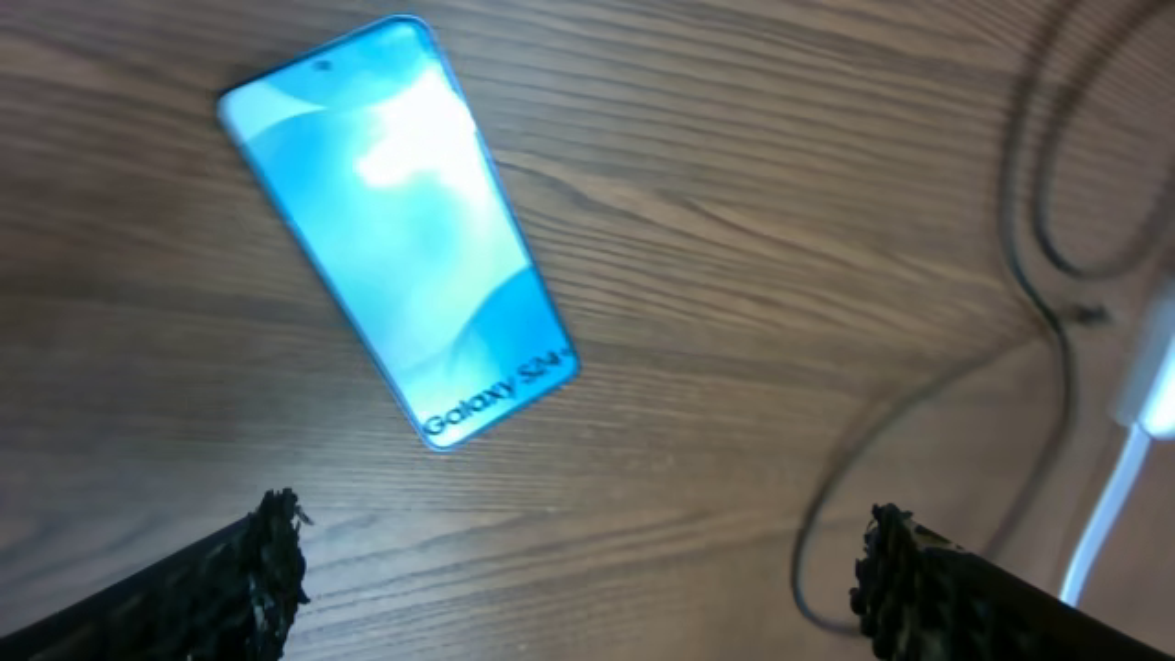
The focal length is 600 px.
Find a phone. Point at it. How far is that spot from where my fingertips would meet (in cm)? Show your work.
Where the fingertips would meet: at (583, 542), depth ≈ 9.5 cm
Phone: at (349, 122), depth ≈ 20.8 cm
Forward = object depth - fingertip depth = 20.8 - 9.5 = 11.3 cm
Right of the fingertips ≈ -8.3 cm
Down from the fingertips ≈ -10.7 cm
Straight-line distance = √(forward² + right² + down²) = √(11.3² + (-8.3)² + (-10.7)²) = 17.6 cm
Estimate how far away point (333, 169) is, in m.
0.210
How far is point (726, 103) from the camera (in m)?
0.270
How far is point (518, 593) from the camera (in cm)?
30.5
